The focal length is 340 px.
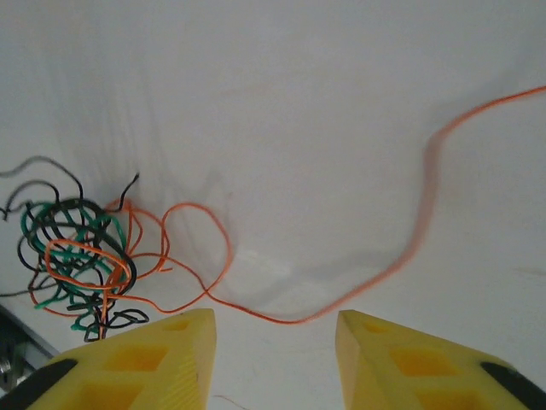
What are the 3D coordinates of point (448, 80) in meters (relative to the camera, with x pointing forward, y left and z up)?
(0.140, -0.074, 0.052)

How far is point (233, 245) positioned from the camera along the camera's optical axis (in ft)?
0.647

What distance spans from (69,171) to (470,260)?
26.7 centimetres

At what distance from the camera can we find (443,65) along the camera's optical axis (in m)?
0.140

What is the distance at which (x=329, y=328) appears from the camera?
0.584 feet

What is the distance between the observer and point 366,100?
155mm

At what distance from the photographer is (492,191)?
0.138m

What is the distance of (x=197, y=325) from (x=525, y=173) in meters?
0.137

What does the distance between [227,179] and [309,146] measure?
0.172 feet

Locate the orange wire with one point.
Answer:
(414, 243)

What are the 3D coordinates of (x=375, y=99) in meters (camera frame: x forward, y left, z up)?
(0.153, -0.048, 0.048)

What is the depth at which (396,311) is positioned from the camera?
0.531 ft

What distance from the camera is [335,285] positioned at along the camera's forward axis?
0.568 ft

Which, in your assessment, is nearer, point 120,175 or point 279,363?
point 279,363

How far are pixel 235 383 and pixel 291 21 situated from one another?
0.693 ft

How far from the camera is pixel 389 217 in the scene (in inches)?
6.19

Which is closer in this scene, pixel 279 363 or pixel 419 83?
pixel 419 83

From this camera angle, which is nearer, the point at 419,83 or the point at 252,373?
the point at 419,83
